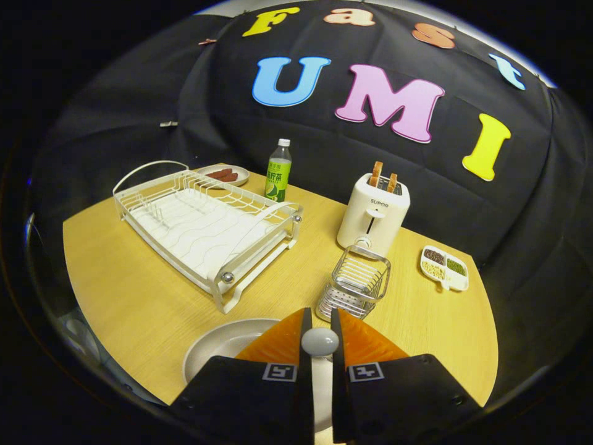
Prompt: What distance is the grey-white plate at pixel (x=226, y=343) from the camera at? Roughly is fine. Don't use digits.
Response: Twenty-one centimetres

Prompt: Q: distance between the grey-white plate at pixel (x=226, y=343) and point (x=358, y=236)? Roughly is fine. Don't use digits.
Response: Thirty-three centimetres

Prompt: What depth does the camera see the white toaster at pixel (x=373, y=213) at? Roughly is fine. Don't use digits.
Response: Thirty-five centimetres

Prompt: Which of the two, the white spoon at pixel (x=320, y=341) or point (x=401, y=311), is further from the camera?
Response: Point (x=401, y=311)

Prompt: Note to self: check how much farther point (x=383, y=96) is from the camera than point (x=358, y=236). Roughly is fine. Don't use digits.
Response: Ten centimetres

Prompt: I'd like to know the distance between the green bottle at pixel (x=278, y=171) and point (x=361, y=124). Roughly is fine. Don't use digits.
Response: Thirty-five centimetres

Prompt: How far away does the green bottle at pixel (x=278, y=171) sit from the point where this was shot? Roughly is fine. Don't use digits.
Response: Fifty centimetres

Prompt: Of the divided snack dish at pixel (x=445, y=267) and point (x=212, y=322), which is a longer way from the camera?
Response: The divided snack dish at pixel (x=445, y=267)

